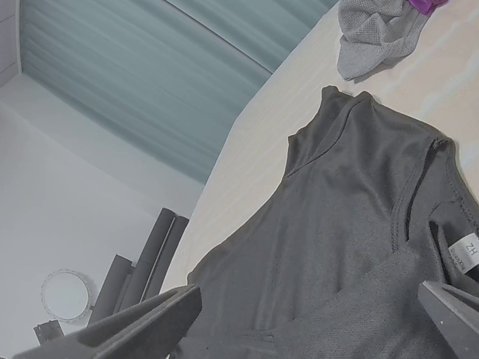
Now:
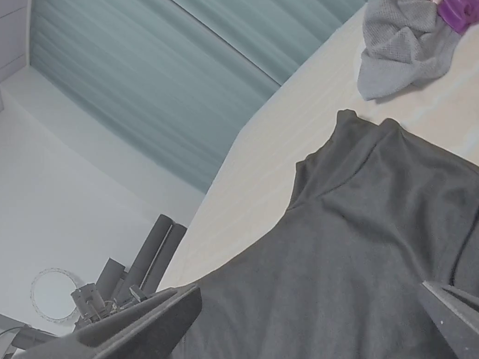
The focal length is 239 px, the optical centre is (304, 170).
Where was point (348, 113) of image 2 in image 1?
[331, 89]
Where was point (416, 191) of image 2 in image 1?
[382, 150]
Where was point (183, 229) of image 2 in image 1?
[185, 220]
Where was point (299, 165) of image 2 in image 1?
[291, 138]
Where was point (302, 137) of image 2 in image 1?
[293, 119]
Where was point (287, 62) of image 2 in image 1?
[277, 50]
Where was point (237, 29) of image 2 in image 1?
[227, 20]
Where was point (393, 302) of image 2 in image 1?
[364, 236]
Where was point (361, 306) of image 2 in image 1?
[339, 244]
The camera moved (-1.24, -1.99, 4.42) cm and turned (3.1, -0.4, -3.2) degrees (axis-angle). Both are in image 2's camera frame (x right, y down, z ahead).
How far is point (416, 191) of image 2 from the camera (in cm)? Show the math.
Same point in image 1: (382, 150)
Lens distortion: too large to triangulate
Depth by eye ≈ 18.3 cm
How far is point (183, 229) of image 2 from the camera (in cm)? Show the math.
Same point in image 1: (185, 220)
Lens distortion: too large to triangulate
Depth by eye ≈ 228.7 cm
